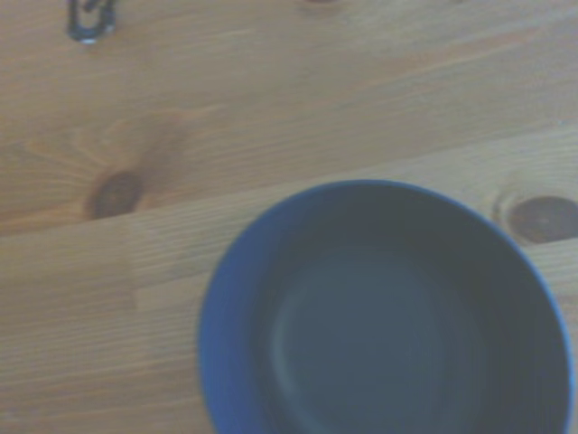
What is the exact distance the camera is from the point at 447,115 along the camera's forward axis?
0.25 meters

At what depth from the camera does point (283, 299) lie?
237 mm

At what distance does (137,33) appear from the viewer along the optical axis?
271mm

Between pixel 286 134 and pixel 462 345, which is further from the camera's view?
pixel 286 134

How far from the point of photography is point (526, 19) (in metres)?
0.25

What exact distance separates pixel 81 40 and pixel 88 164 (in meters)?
0.06

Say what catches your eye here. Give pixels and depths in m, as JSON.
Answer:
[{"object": "bowl", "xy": [379, 316], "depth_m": 0.233}]

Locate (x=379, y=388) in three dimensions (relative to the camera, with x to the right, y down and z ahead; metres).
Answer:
(0.038, 0.069, 0.229)

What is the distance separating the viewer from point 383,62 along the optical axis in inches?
9.94

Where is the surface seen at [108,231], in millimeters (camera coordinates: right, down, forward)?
(-83, 6, 260)

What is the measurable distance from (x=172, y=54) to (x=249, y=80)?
0.04 meters

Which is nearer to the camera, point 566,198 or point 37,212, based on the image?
point 566,198

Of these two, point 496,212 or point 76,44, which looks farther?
point 76,44

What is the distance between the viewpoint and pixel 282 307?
0.24 meters

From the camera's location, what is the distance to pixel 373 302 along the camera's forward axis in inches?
9.24

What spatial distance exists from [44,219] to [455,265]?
188 mm

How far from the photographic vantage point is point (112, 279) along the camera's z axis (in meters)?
0.26

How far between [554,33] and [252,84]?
13.4 centimetres
